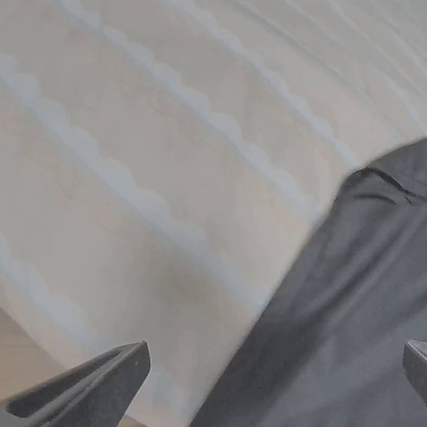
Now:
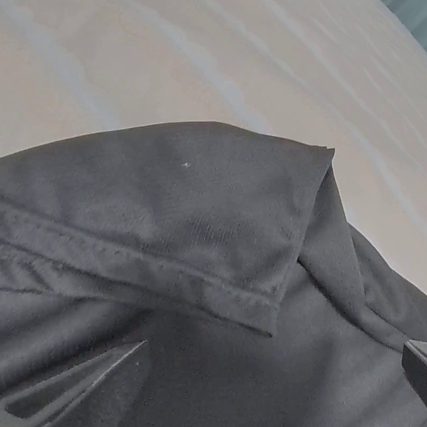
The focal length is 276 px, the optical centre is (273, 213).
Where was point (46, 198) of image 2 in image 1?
[405, 172]
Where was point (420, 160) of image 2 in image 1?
out of view
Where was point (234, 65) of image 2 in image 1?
[415, 103]
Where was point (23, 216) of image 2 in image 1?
[403, 179]
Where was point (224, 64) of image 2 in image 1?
[413, 103]
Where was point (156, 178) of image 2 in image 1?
[423, 164]
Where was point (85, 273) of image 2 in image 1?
[420, 197]
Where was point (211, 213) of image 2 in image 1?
out of view
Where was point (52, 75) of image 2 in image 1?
[377, 117]
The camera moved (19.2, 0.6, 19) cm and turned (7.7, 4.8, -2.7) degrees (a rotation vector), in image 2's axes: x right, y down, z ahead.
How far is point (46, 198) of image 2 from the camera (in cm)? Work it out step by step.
Match in image 1: (405, 172)
Lens distortion: too large to triangulate
Estimated depth ≈ 8.1 cm
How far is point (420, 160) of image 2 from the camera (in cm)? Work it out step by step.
Match in image 1: out of view, so can't triangulate
Estimated depth ≈ 28.7 cm
